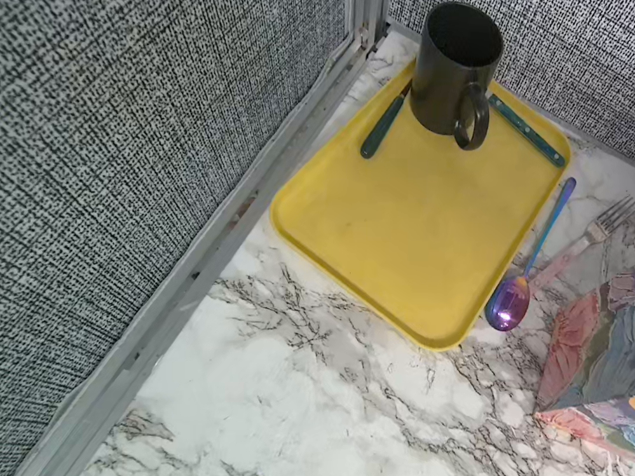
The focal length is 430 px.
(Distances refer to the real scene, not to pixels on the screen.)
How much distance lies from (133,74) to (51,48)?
0.058 metres

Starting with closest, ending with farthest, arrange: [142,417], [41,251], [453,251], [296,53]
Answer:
[41,251] → [142,417] → [453,251] → [296,53]

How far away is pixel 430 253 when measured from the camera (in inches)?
16.35

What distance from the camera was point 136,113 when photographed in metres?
0.356

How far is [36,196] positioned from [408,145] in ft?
1.010

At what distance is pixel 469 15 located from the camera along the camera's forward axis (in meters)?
0.422

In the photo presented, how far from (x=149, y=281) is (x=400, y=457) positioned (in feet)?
0.902

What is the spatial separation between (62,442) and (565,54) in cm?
60.0

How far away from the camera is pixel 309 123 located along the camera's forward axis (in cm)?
52.8

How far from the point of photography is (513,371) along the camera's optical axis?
0.368 metres

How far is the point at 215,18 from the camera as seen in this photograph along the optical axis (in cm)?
38.1

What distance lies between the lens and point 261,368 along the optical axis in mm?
382

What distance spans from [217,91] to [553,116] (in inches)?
16.16

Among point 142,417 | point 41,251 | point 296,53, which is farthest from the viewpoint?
point 296,53

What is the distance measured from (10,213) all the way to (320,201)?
220 mm

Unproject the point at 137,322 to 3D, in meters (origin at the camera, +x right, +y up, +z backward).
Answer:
(-0.155, -0.074, -0.451)

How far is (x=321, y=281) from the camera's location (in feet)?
1.345

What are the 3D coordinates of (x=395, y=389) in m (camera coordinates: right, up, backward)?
(0.069, -0.126, -0.369)

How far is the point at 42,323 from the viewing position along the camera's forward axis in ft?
1.204

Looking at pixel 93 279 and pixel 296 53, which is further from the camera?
pixel 296 53

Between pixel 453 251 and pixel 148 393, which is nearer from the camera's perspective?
pixel 148 393

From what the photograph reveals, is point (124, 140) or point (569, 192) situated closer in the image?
point (124, 140)

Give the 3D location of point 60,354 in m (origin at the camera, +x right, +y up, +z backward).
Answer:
(-0.187, -0.086, -0.394)
